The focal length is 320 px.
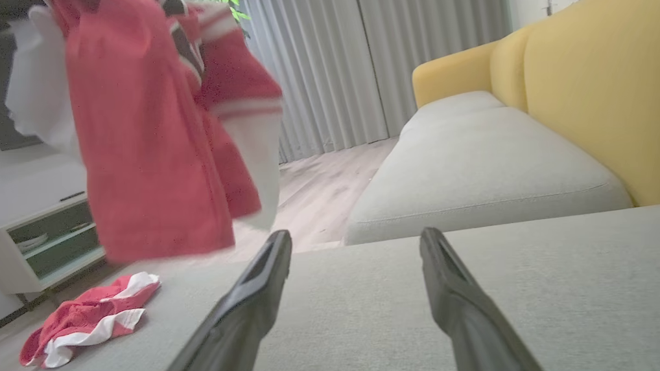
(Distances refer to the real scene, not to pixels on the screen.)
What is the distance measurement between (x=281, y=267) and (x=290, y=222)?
6.116 ft

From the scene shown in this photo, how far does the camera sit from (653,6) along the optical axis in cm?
45.9

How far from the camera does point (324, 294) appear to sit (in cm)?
37.6

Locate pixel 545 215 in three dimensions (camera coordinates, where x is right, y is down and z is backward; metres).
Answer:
(0.391, 0.053, -0.548)

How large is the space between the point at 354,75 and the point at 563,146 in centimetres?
335.7

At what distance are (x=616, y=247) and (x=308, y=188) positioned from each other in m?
2.392

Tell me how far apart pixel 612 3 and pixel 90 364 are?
1.074 meters

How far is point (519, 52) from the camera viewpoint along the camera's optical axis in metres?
1.443

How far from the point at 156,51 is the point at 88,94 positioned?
0.052 m

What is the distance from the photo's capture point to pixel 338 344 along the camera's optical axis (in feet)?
0.938

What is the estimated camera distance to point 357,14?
11.943 ft

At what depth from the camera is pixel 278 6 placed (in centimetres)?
388.7

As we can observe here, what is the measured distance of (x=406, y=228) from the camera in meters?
0.649

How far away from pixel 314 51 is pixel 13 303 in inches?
137.56

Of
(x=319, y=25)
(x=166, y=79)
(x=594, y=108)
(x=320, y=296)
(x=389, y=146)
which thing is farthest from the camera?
(x=319, y=25)

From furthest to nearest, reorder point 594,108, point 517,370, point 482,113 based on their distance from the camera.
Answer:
point 482,113 → point 594,108 → point 517,370

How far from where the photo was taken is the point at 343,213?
178.9 cm

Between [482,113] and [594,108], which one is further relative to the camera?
[482,113]

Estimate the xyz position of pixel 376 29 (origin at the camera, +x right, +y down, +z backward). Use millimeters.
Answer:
(514, -1715, -3627)

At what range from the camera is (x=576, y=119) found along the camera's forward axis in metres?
0.797

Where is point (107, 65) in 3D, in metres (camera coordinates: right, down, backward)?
(-0.126, -0.068, -0.191)
